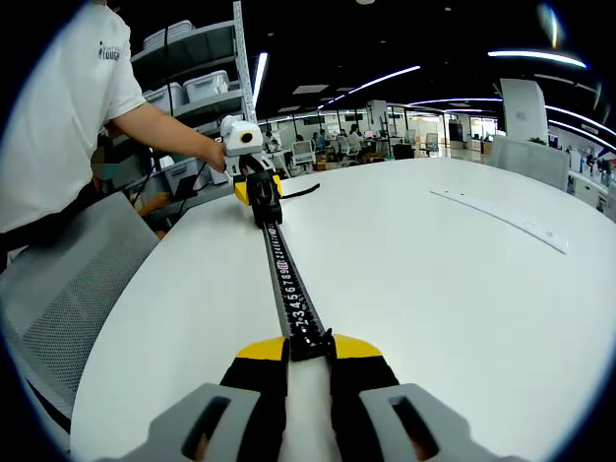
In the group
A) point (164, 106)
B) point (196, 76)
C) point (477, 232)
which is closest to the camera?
point (477, 232)

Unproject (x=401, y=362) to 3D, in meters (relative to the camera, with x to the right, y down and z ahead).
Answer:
(0.056, 0.077, 0.097)

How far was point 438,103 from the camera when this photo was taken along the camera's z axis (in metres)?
4.536

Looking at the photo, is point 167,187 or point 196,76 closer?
point 167,187

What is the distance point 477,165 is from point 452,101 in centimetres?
617.5

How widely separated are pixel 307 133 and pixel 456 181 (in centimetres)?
584.3

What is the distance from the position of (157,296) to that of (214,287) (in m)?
0.084

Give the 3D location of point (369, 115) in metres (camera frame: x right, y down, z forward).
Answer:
(1.780, -3.388, 5.247)

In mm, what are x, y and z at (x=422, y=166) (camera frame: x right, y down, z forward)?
(392, -223, 615)

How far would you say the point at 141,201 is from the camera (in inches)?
45.31

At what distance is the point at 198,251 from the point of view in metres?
0.291

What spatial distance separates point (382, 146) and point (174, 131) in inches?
189.44

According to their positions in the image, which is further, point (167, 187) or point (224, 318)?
point (167, 187)

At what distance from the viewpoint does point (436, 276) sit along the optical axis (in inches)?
6.17

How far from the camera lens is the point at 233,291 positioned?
0.624ft

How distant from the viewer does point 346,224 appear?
0.944 feet

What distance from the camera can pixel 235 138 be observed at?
36.4cm

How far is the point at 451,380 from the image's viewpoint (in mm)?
73

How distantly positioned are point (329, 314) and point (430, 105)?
7168mm

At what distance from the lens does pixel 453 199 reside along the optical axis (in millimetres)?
310

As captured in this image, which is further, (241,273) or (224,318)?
(241,273)

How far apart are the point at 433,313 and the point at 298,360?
100 mm

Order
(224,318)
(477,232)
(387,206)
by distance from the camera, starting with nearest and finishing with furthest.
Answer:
(224,318), (477,232), (387,206)
